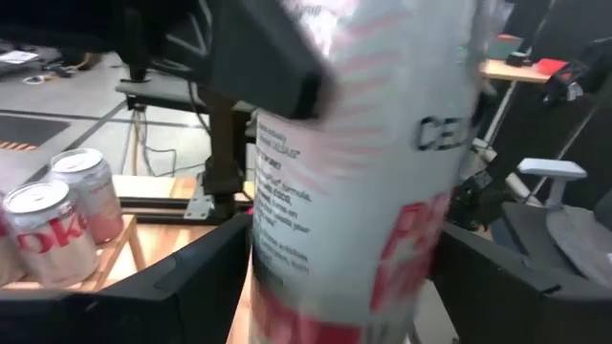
<question>what depth is the spot at pixel (109, 150) at
Give it in centimetres. Tell me briefly.</question>
<answer>The estimated depth of the spot at pixel (109, 150) from the camera is 237.7 cm.</answer>
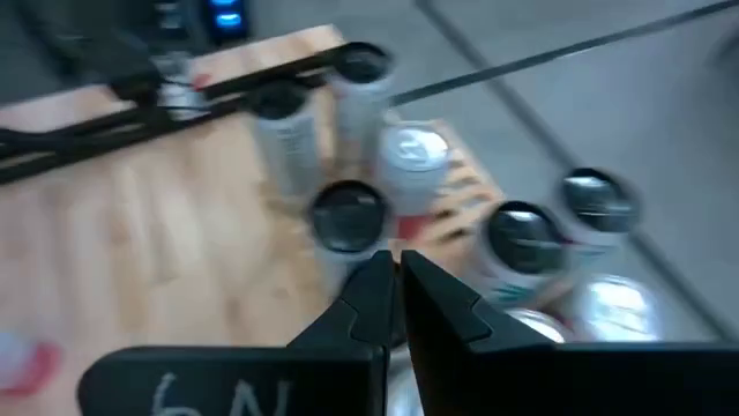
<question>what depth is the spot at pixel (269, 17) at
Give it in centimetres. Tell me briefly.</question>
<answer>The estimated depth of the spot at pixel (269, 17) from the camera is 225.2 cm.</answer>
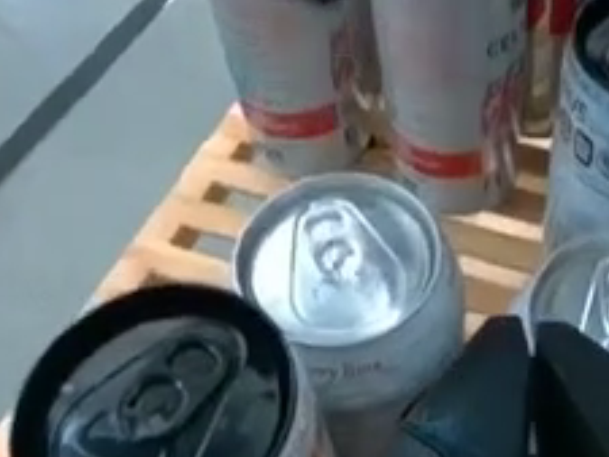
<question>what depth is the spot at pixel (396, 112) at
Give it in centimetres. Tell me briefly.</question>
<answer>The estimated depth of the spot at pixel (396, 112) from the camera is 34.4 cm.</answer>
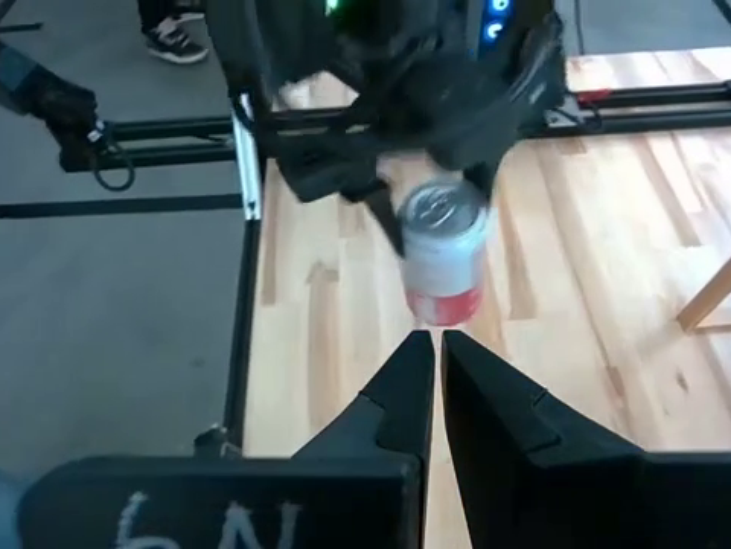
<question>what depth is the spot at pixel (178, 26) at
Give it in centimetres. Tell me briefly.</question>
<answer>The estimated depth of the spot at pixel (178, 26) from the camera is 227.1 cm.</answer>
